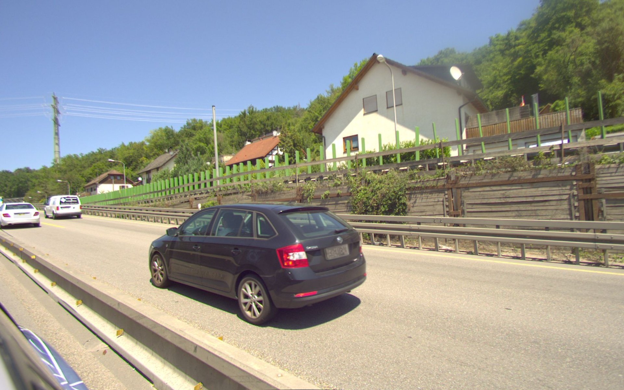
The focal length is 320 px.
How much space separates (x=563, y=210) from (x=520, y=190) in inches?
39.8

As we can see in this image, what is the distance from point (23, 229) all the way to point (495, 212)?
2385cm

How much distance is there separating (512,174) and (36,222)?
21685 mm

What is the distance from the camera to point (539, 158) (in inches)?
346

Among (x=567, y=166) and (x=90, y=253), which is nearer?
(x=567, y=166)

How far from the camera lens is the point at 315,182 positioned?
43.3ft

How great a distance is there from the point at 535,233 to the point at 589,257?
1294mm

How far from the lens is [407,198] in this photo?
1048 centimetres

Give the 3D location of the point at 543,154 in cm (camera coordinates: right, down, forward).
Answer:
(597, -96, 818)

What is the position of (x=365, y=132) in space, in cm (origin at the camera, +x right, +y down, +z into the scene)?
(468, -480, 2618)

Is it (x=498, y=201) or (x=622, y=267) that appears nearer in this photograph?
(x=622, y=267)

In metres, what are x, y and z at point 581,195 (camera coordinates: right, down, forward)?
(6.52, 0.04, 7.72)

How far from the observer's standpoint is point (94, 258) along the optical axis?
8.69 m

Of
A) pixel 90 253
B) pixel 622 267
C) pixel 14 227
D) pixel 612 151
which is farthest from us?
pixel 14 227

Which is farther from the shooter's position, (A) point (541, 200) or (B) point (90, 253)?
(B) point (90, 253)

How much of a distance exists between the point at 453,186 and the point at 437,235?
7.21 m

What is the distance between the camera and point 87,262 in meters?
8.14

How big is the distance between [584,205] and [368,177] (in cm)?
586

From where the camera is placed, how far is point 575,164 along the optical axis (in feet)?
25.9

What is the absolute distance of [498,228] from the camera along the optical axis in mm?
7771

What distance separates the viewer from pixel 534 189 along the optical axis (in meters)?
8.33

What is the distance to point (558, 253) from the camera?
774 centimetres

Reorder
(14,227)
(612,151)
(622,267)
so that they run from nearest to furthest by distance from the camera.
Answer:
(622,267) → (612,151) → (14,227)
